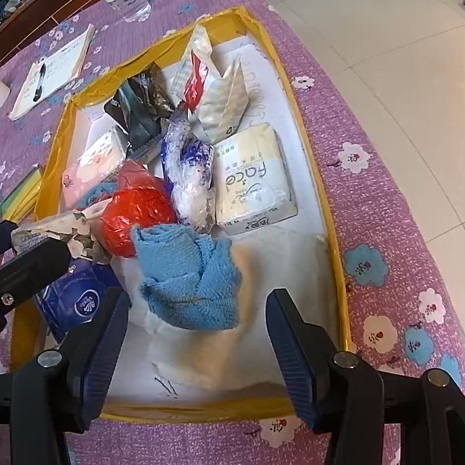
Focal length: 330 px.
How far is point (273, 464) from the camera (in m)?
0.13
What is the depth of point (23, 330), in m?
0.23
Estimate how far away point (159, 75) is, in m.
0.31
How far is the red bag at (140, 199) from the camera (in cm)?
20.9
